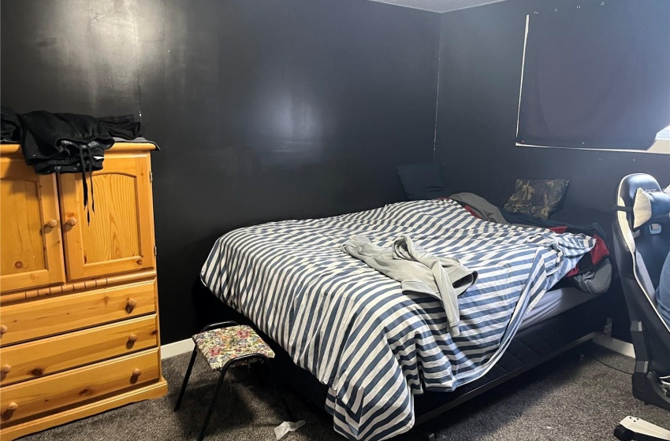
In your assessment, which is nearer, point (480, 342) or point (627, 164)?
point (480, 342)

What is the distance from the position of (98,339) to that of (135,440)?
1.57ft

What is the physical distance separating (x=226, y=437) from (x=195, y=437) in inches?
5.5

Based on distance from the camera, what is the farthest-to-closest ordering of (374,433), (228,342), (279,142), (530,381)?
(279,142)
(530,381)
(228,342)
(374,433)

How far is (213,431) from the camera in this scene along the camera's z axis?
2162 millimetres

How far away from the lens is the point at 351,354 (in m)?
1.79

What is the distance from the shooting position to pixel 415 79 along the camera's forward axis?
370 cm

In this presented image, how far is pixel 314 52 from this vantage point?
3.18 m

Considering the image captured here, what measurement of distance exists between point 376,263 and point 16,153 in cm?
153

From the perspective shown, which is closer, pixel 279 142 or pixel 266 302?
pixel 266 302

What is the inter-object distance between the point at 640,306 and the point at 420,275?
0.81m

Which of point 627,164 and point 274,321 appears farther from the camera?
point 627,164

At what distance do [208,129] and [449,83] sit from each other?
193cm

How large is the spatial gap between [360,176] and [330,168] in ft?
0.88

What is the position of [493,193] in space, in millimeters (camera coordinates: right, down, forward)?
(1155, -199, 3584)

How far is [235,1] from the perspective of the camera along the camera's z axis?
2.81 meters

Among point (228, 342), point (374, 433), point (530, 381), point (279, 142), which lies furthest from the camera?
point (279, 142)

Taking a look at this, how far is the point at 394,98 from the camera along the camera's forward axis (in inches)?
143

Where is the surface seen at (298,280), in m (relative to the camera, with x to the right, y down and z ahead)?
(-0.16, 0.26, 2.14)

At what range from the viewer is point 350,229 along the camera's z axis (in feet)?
10.0

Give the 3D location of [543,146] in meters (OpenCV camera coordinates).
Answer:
(1.38, -0.49, 3.25)

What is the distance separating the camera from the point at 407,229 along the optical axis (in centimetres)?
302

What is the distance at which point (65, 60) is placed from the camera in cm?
236
